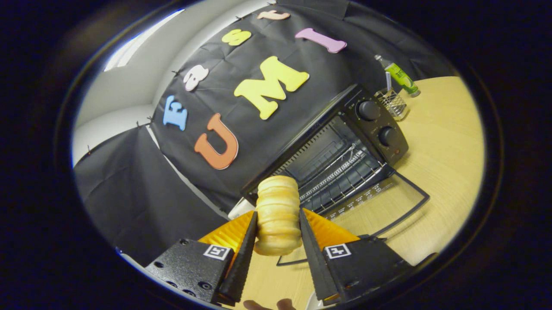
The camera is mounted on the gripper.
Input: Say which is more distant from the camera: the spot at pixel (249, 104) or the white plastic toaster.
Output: This image doesn't seem to have a white plastic toaster in it.
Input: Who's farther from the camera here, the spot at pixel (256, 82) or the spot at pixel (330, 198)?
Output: The spot at pixel (256, 82)
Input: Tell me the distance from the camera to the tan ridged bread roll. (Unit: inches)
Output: 4.9 in
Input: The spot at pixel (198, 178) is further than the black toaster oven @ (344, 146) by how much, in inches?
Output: 18.2 in
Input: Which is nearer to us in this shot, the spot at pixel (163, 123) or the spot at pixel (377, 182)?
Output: The spot at pixel (377, 182)
